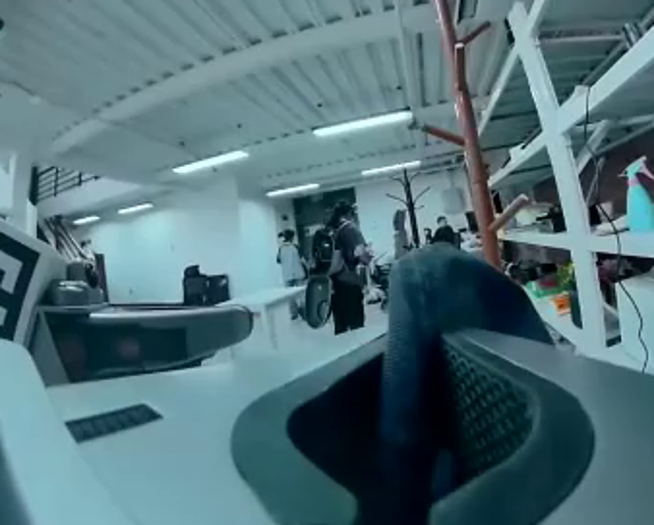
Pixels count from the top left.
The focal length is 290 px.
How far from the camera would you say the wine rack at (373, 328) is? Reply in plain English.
I can't see the wine rack here.

how far away is point (275, 303) from the coat rack at (471, 142)
Reply in plain English.
From the coat rack at (471, 142) to point (275, 303) it is 2.50 m.

